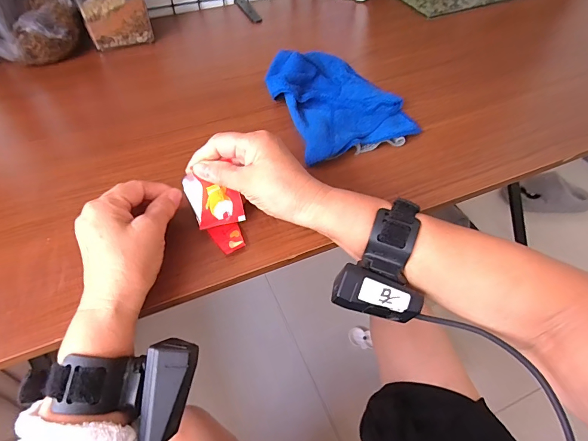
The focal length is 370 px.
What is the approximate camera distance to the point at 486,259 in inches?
11.13

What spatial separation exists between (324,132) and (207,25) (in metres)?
0.48

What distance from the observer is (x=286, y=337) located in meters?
0.99

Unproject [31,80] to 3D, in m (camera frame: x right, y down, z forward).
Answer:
(-0.418, -0.223, 0.593)

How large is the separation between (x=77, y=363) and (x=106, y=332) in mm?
24

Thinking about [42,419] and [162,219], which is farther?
[162,219]

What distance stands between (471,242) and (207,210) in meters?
0.23

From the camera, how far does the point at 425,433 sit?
47.2 centimetres

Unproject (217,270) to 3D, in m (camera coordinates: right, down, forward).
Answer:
(-0.070, 0.046, 0.341)

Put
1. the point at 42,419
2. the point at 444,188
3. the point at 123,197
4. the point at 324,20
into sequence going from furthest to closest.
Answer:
the point at 324,20
the point at 444,188
the point at 123,197
the point at 42,419

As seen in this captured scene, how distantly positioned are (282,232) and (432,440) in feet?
1.11

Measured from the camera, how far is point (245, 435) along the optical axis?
0.87 meters

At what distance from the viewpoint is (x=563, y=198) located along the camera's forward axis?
1144mm

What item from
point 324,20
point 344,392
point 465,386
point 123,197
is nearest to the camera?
point 123,197

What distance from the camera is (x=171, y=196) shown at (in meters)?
0.34

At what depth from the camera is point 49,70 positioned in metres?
0.60

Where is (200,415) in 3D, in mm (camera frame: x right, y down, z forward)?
(-145, 301, 576)

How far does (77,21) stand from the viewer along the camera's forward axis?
0.57m

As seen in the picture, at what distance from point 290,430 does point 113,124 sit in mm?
775

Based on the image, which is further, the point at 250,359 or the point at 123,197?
the point at 250,359

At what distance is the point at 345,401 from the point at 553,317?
29.14 inches

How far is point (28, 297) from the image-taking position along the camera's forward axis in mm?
328

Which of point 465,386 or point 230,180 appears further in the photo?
point 465,386
